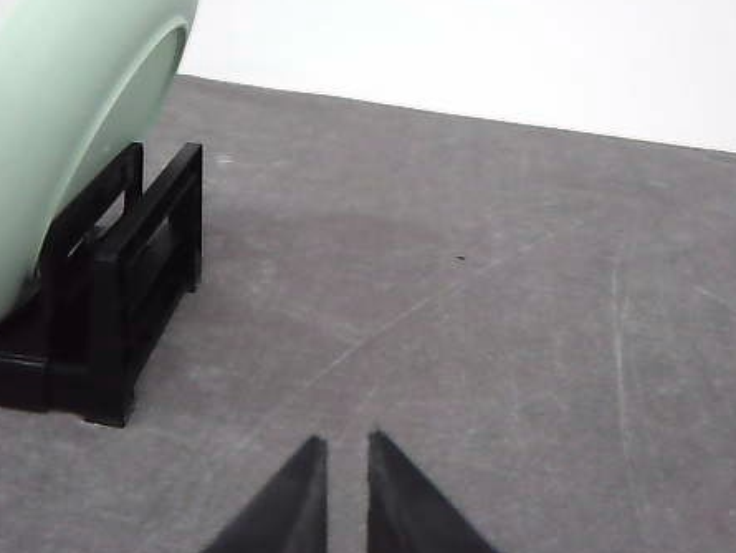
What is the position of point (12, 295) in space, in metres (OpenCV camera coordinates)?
(-0.129, 0.007, 0.268)

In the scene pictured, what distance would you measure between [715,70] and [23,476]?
656 mm

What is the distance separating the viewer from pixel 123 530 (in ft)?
0.839

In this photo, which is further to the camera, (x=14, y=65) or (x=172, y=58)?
(x=172, y=58)

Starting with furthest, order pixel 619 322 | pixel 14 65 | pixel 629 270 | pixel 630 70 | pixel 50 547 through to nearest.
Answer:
pixel 630 70, pixel 629 270, pixel 619 322, pixel 50 547, pixel 14 65

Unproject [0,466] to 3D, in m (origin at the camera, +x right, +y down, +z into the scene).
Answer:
(-0.135, 0.070, 0.272)

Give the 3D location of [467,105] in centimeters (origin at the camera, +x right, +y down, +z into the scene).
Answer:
(9.4, -16.2, 71.2)

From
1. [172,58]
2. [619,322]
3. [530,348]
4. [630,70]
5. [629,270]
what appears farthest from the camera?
[630,70]

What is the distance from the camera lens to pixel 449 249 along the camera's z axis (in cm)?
47.3

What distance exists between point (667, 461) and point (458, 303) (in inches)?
5.33

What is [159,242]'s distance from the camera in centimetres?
32.7

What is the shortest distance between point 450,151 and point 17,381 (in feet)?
1.374

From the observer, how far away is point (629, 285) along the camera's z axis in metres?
0.462

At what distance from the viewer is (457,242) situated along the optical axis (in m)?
0.481

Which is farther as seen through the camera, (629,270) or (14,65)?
(629,270)

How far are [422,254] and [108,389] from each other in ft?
0.738

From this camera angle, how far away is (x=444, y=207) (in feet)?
1.723

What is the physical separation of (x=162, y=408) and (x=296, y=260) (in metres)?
0.146

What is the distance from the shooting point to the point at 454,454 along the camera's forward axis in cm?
31.2

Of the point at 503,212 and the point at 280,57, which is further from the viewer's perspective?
the point at 280,57

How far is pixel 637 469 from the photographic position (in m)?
0.321

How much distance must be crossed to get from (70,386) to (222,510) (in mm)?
82

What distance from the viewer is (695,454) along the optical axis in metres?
0.334
